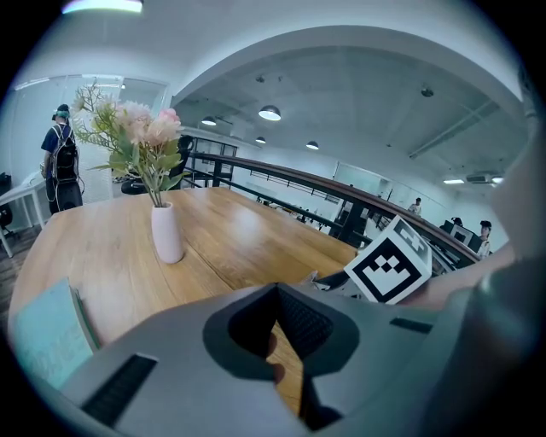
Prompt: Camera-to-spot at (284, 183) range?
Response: That's 566.2cm.

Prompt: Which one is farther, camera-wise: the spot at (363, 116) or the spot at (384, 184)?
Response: The spot at (384, 184), it's more distant.

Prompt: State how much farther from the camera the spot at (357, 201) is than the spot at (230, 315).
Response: I'd say 51.1cm.

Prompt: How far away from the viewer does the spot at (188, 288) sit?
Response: 18.9cm.

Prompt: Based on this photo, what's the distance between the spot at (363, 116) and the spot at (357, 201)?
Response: I'd say 389.1cm.

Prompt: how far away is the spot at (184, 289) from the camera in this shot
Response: 18.5cm, roughly.

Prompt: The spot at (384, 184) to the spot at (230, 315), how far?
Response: Around 563.8cm, point to point.

